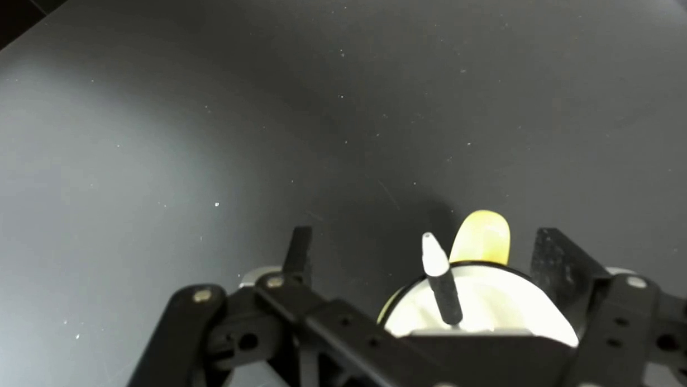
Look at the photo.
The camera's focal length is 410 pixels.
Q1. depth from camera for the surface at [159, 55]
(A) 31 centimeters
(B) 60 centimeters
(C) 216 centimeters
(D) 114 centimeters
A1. (A)

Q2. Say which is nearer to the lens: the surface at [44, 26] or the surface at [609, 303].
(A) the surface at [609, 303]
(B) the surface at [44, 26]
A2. (A)

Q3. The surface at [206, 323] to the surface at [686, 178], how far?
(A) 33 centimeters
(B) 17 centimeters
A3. (A)

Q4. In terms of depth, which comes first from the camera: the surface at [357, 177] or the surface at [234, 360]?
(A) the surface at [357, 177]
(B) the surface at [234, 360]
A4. (B)

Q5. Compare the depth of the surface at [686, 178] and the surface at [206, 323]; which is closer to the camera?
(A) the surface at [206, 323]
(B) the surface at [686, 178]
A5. (A)

